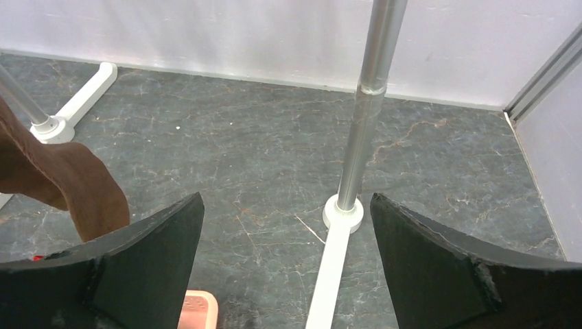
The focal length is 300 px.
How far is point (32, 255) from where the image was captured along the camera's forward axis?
0.413 meters

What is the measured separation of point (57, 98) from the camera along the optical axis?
1.927ft

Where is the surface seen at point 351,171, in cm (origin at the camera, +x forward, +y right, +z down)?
(34.3, 7.1, 0.6)

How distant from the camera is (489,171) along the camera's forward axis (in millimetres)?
516

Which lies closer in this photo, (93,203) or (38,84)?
(93,203)

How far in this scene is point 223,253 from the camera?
421mm

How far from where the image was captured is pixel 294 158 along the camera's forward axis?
519 millimetres

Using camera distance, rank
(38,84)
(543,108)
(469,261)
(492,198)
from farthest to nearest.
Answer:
(38,84), (543,108), (492,198), (469,261)

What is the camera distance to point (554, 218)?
46.8 centimetres

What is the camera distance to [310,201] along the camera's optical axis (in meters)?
0.473

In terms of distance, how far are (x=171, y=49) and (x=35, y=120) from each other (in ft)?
0.923

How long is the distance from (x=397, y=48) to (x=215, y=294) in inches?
20.58

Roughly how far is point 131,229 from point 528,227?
563 mm

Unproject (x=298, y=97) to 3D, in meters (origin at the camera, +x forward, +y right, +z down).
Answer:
(0.606, 0.018, -0.139)

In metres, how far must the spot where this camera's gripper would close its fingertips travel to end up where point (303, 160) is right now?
0.370

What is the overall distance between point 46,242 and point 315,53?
1.801 ft

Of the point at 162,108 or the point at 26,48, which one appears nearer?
the point at 162,108

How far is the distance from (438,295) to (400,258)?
0.028 meters

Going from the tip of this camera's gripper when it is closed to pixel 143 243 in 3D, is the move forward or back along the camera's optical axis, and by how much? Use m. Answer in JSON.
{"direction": "back", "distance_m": 0.062}

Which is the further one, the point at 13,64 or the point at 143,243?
the point at 13,64

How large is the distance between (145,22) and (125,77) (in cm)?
12.2

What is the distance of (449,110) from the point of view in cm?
59.8

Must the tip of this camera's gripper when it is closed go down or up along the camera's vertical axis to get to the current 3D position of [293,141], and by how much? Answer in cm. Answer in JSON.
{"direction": "up", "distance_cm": 6.0}

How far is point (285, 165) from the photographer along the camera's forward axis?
0.510 m

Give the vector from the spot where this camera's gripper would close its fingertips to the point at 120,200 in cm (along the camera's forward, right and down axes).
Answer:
(19.2, -19.5, 2.4)

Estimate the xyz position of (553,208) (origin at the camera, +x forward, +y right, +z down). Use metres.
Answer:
(0.479, 0.430, 0.069)

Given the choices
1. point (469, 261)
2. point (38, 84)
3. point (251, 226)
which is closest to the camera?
point (469, 261)
